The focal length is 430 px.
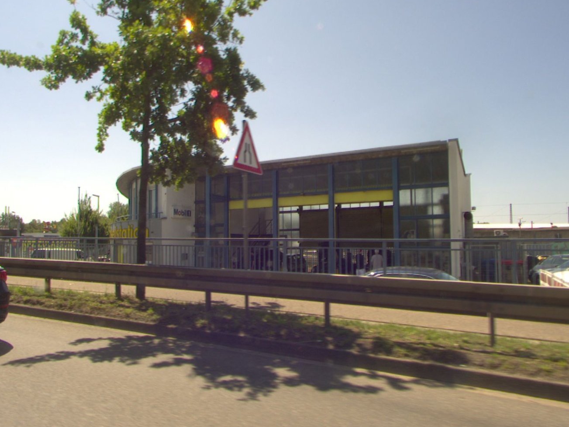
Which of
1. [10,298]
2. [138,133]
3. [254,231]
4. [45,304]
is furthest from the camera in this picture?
[254,231]

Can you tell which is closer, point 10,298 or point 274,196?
point 10,298

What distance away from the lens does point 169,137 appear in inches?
341

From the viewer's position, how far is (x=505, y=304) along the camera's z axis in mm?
4627

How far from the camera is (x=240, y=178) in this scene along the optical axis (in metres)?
23.9

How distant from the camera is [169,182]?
875 centimetres

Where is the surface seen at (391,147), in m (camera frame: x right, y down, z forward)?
(4.81, -2.89, 19.85)

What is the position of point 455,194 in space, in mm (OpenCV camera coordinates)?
(7307, -782, 18944)

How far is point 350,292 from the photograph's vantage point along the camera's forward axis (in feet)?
17.7

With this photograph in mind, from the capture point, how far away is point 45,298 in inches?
297

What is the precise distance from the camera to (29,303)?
748 centimetres

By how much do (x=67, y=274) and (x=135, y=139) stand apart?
279cm

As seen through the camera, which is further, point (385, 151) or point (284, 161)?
point (284, 161)

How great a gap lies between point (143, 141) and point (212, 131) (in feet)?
4.85

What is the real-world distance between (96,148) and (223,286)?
4.74 metres

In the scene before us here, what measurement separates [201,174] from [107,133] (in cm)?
218

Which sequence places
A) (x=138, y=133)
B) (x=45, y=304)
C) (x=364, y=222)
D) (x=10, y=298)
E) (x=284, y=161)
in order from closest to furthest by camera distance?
(x=10, y=298)
(x=45, y=304)
(x=138, y=133)
(x=284, y=161)
(x=364, y=222)

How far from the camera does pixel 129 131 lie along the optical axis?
9894 millimetres

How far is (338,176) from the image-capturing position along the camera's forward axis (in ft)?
70.3

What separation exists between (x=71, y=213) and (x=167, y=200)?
2139cm

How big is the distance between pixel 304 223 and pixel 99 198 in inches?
867

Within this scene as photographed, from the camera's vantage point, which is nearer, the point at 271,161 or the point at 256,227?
the point at 271,161

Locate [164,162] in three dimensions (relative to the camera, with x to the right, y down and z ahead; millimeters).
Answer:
(-2553, -1044, 8978)
